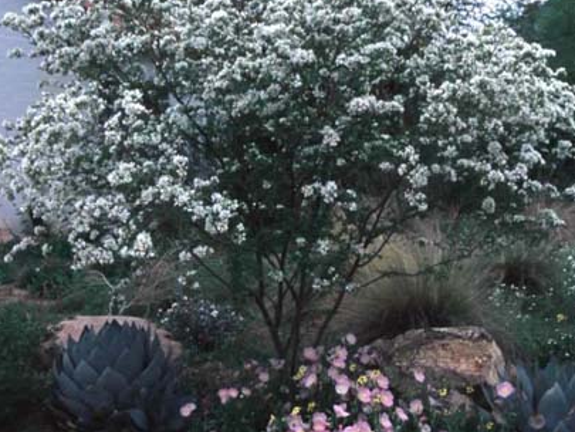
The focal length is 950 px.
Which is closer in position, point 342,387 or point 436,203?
point 342,387

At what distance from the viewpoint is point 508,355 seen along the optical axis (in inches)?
254

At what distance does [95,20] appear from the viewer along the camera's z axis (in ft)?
16.3

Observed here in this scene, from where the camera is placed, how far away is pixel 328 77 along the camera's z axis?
4.68m

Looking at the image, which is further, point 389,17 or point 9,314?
point 9,314

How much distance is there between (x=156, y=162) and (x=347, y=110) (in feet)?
3.15

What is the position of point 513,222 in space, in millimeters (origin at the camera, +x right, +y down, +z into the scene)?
(1248, 35, 5230)

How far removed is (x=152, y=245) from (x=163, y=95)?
35.1 inches

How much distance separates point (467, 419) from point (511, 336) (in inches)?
80.2

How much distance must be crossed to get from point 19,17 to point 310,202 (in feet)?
5.94

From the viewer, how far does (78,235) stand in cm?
500

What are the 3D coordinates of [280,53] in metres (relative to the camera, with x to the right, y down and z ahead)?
(-0.03, -0.76, 4.47)

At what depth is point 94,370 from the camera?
16.9ft

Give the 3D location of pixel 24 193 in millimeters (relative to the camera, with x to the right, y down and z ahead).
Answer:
(-1399, -117, 5105)

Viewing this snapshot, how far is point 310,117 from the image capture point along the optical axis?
4.69 metres

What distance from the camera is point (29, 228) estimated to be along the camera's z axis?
11.8m

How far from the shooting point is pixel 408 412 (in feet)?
15.3

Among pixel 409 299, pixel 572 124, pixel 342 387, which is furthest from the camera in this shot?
pixel 409 299

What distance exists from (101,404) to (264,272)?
1114 mm

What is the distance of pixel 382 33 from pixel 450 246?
142cm

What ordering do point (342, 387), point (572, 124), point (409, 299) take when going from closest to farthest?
point (342, 387) → point (572, 124) → point (409, 299)

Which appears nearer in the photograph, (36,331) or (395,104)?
(395,104)

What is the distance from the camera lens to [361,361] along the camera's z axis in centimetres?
528
